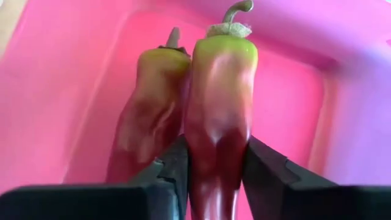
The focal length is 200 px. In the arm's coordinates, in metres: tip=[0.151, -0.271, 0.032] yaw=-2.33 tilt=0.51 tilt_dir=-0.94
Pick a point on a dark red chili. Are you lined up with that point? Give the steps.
Dark red chili: at (220, 104)
Where the gripper would land: (214, 144)
Gap right in the picture ≈ -0.003 m
Gap up in the picture ≈ 0.018 m
Picture right, in the arm's axes = (cos(yaw), sin(yaw)) = (cos(-2.33), sin(-2.33)) = (-0.688, -0.725)
Picture up, in the arm's axes = (-sin(yaw), cos(yaw)) = (0.725, -0.688)
Move = gap right * picture right + gap up * picture up = -0.003 * (-0.688, -0.725) + 0.018 * (0.725, -0.688) = (0.015, -0.010) m
New position = tip + move = (0.151, -0.271) + (0.015, -0.010) = (0.166, -0.281) m
Length of the move = sqrt(0.015^2 + (-0.010)^2) = 0.018 m
Lined up (within 0.02 m)? 0.018 < 0.02, so yes
